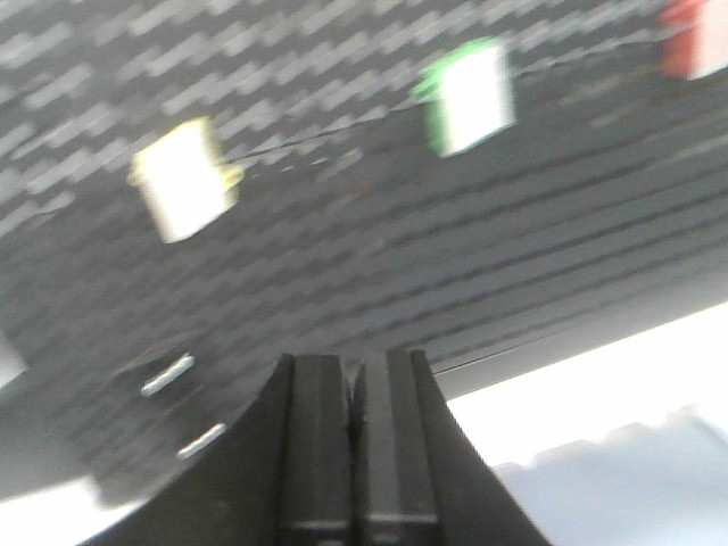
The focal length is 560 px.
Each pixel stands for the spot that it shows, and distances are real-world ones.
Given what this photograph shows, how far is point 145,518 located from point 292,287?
0.220 meters

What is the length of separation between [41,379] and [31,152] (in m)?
0.114

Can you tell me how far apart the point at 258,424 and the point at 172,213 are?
18.9 cm

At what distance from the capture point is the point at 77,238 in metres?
0.255

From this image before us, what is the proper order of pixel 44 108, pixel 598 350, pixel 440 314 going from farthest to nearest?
pixel 598 350, pixel 440 314, pixel 44 108

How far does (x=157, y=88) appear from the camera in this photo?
0.236m

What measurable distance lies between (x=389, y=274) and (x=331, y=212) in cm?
4.7

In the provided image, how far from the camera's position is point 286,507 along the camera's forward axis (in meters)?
0.073

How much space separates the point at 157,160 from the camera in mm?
246

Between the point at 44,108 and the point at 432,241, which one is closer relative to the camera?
the point at 44,108

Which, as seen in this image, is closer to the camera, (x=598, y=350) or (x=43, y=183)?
(x=43, y=183)

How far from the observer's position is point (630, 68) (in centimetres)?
26.8

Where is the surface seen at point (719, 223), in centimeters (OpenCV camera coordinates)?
(20.2, -1.4, 31.0)

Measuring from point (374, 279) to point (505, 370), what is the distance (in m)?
0.102

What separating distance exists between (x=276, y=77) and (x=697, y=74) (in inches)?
8.01

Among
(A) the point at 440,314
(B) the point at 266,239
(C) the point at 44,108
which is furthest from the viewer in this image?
(A) the point at 440,314

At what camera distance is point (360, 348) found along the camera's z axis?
30.5cm

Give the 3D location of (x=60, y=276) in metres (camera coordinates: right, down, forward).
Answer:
(-0.134, 0.013, 0.261)

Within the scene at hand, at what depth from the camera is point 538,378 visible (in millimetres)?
329

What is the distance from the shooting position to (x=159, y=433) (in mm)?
304

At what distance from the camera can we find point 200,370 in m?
0.291

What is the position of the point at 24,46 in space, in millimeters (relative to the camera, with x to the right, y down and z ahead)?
(-128, -80, 222)
